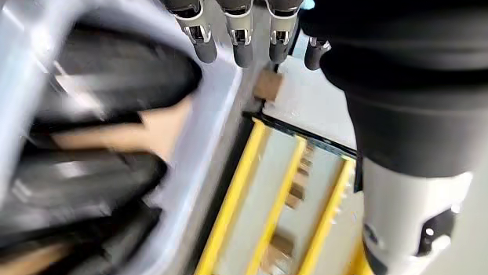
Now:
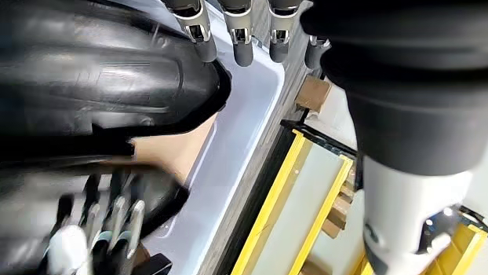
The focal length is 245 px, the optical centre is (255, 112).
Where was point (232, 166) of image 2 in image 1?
[213, 131]
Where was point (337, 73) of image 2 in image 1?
on the gripper
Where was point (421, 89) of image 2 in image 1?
on the gripper
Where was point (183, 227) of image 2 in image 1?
[174, 188]
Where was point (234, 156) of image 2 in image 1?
[214, 123]
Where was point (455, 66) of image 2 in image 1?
on the gripper
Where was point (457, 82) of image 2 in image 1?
on the gripper
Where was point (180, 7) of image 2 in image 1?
on the gripper
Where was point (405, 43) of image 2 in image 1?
on the gripper
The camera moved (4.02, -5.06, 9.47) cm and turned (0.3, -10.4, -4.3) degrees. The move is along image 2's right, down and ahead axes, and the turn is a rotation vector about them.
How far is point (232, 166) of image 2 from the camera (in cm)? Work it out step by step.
Match in image 1: (213, 131)
Lens distortion: small
Corrected for the turn = (213, 131) rotated by (-0.3, 10.4, 4.3) degrees = (256, 131)
Shift in y = 131 - 166 = -35 px
Pixels from centre = 131 - 112 = 19 px
Depth = (focal length * move down - pixels from centre * move ahead) / shift = (245 * (-5.06) - 19 * 9.47) / (-35) = (-1239.7 - 179.93) / (-35) = -1419.63 / (-35) = 40.6 cm
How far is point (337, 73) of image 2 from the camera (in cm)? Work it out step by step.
Match in image 1: it moves with the camera, so can't triangulate
Depth by eye ~ 6.6 cm
